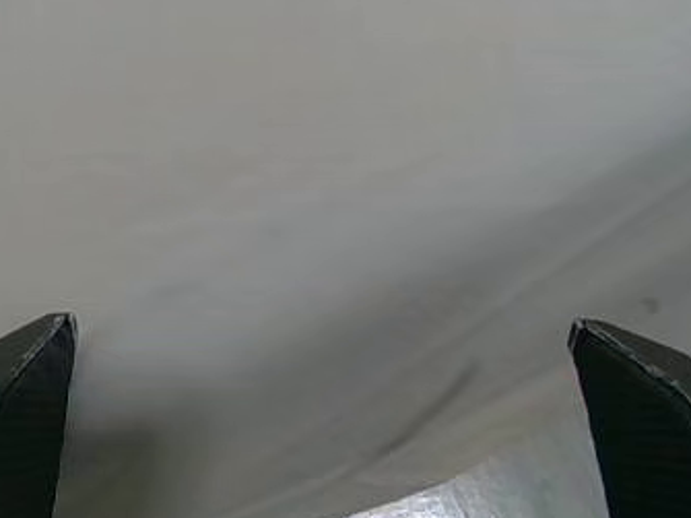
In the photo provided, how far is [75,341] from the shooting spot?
107mm

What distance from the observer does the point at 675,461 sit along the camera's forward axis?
89mm

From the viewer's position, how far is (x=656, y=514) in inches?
3.60

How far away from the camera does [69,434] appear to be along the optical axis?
0.388ft

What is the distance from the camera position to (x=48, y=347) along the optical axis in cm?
9.5

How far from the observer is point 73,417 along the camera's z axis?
11.8cm

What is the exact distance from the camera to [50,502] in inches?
3.68

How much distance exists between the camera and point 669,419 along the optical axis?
0.092m
